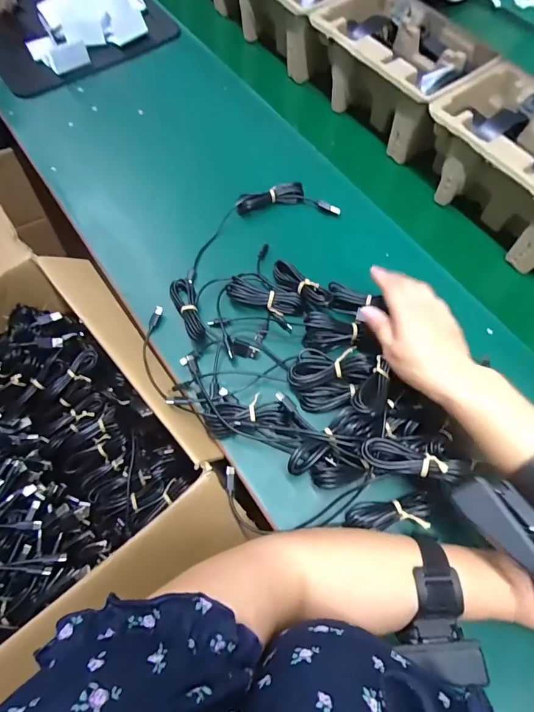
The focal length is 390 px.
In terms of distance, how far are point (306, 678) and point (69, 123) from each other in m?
0.704

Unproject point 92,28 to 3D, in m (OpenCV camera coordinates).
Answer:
(-0.282, -0.528, 0.629)

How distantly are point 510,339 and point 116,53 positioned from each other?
73.4 cm

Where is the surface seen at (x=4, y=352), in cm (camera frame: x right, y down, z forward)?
(-34.8, -0.5, 51.7)

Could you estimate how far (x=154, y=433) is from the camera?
0.539m

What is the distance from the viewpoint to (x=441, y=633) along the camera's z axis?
307 millimetres

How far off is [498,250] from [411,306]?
0.247m

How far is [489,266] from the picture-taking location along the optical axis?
0.520 meters

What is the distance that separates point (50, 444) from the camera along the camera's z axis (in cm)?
50.3

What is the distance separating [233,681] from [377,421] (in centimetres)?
24.5

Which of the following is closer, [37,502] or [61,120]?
[37,502]

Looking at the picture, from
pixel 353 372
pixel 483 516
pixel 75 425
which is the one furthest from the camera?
pixel 75 425

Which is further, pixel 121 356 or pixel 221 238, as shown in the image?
pixel 221 238

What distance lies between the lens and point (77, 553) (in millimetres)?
435

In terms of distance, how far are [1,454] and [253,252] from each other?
404 millimetres

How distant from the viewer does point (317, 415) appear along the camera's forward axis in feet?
1.377

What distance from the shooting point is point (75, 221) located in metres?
0.495

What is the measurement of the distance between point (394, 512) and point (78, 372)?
421 mm

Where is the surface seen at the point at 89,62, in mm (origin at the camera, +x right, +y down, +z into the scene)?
(-285, -472, 627)

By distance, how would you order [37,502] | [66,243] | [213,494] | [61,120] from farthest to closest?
[66,243]
[61,120]
[37,502]
[213,494]

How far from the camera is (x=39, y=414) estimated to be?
0.516 meters

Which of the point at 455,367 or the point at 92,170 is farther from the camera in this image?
the point at 92,170

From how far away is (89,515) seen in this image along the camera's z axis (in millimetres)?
465
